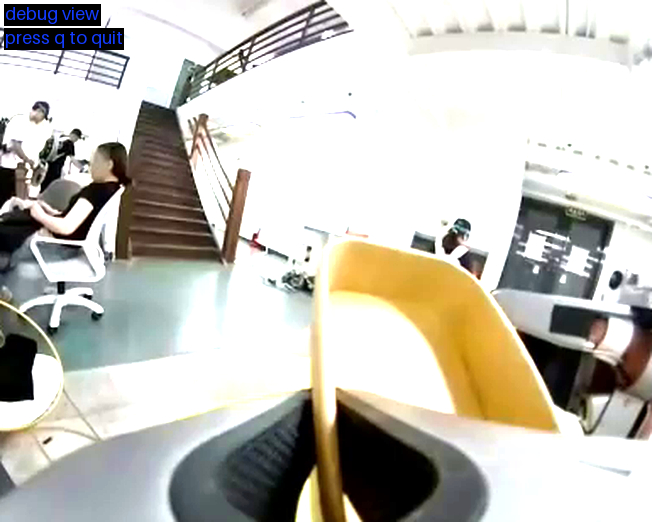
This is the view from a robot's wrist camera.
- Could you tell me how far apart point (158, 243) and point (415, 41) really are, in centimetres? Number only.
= 336
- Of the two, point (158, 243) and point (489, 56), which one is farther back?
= point (158, 243)
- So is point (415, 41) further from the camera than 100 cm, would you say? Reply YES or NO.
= YES
